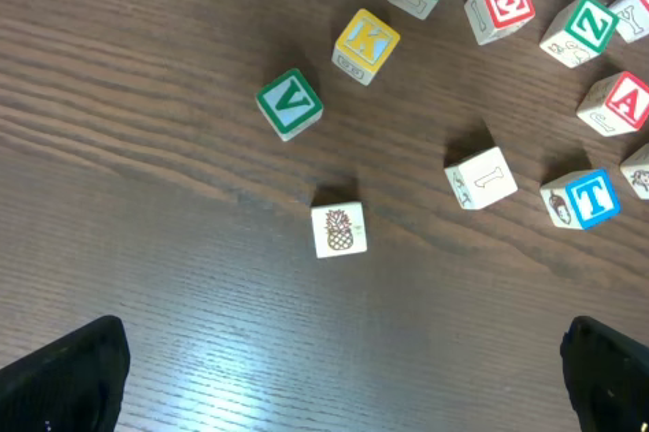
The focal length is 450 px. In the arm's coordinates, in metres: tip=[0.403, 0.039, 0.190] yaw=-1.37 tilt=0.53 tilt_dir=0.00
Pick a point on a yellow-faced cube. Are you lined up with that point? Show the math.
Yellow-faced cube: at (367, 43)
Spot straight below the gripper: (302, 257)
Offset right in the picture ≈ 0.035 m
Offset up in the picture ≈ 0.132 m
Picture right, in the arm's axes = (cos(yaw), sin(yaw)) = (cos(-1.37), sin(-1.37)) = (0.199, -0.980)
Picture up, in the arm's axes = (-sin(yaw), cos(yaw)) = (0.980, 0.199)
Move = offset right × picture right + offset up × picture up = 0.035 × (0.199, -0.980) + 0.132 × (0.980, 0.199) = (0.136, -0.008) m
Goal = tip + move = (0.403, 0.039) + (0.136, -0.008) = (0.539, 0.031) m
Length of the move = √(0.136² + (-0.008)²) = 0.136 m
Lined up (within 0.02 m)? 0.136 ≥ 0.02, so no
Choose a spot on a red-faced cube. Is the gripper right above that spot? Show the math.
Red-faced cube: at (500, 10)
Spot straight below the gripper: (302, 257)
Offset right in the picture ≈ 0.120 m
Offset up in the picture ≈ 0.157 m
Picture right, in the arm's axes = (cos(yaw), sin(yaw)) = (cos(-1.37), sin(-1.37)) = (0.199, -0.980)
Picture up, in the arm's axes = (-sin(yaw), cos(yaw)) = (0.980, 0.199)
Move = offset right × picture right + offset up × picture up = 0.120 × (0.199, -0.980) + 0.157 × (0.980, 0.199) = (0.178, -0.086) m
Goal = tip + move = (0.403, 0.039) + (0.178, -0.086) = (0.581, -0.047) m
Length of the move = √(0.178² + (-0.086)²) = 0.198 m
Lined up (within 0.02 m)? 0.198 ≥ 0.02, so no
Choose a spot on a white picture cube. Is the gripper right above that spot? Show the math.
White picture cube: at (479, 177)
Spot straight below the gripper: (302, 257)
Offset right in the picture ≈ 0.105 m
Offset up in the picture ≈ 0.052 m
Picture right, in the arm's axes = (cos(yaw), sin(yaw)) = (cos(-1.37), sin(-1.37)) = (0.199, -0.980)
Picture up, in the arm's axes = (-sin(yaw), cos(yaw)) = (0.980, 0.199)
Move = offset right × picture right + offset up × picture up = 0.105 × (0.199, -0.980) + 0.052 × (0.980, 0.199) = (0.072, -0.093) m
Goal = tip + move = (0.403, 0.039) + (0.072, -0.093) = (0.475, -0.054) m
Length of the move = √(0.072² + (-0.093)²) = 0.118 m
Lined up (within 0.02 m)? 0.118 ≥ 0.02, so no
